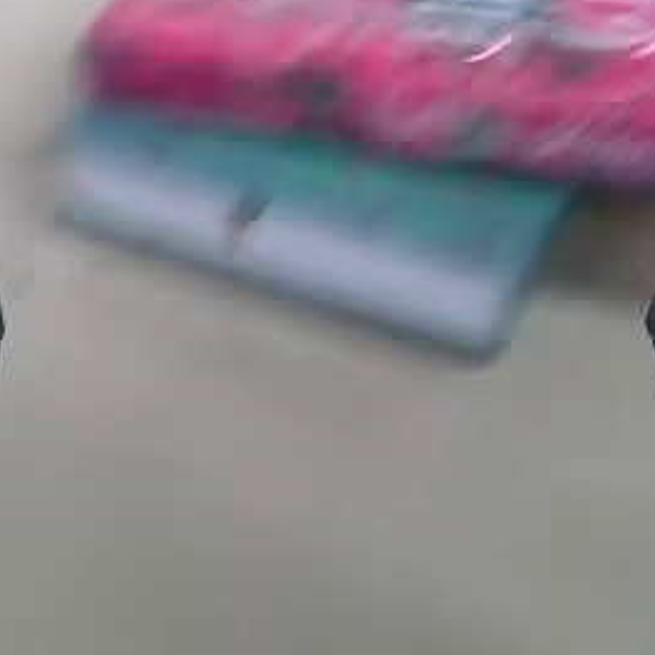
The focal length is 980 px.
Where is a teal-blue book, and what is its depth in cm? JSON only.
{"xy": [418, 249], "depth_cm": 28.1}
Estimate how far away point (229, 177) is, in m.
0.309
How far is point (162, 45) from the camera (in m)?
0.331
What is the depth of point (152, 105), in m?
0.341
